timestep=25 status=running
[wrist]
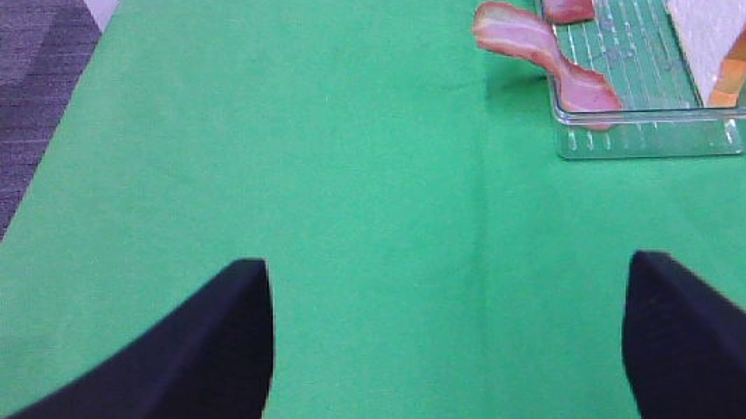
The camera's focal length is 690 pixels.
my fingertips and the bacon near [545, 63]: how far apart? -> about 31.1 centimetres
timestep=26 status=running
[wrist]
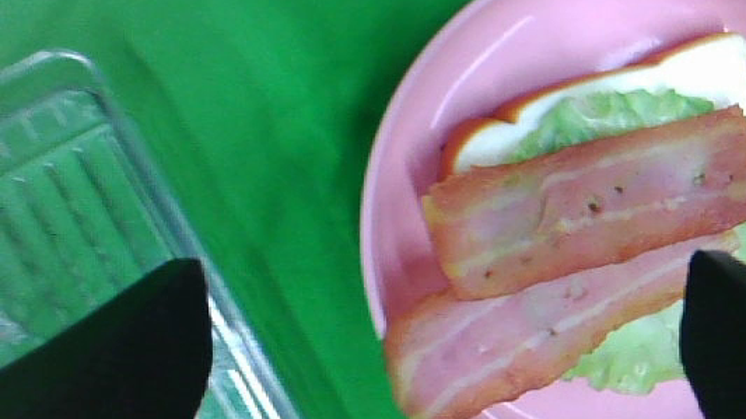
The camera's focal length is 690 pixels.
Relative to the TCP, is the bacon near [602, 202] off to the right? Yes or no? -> yes
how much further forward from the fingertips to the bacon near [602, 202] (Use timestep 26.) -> about 12.0 centimetres
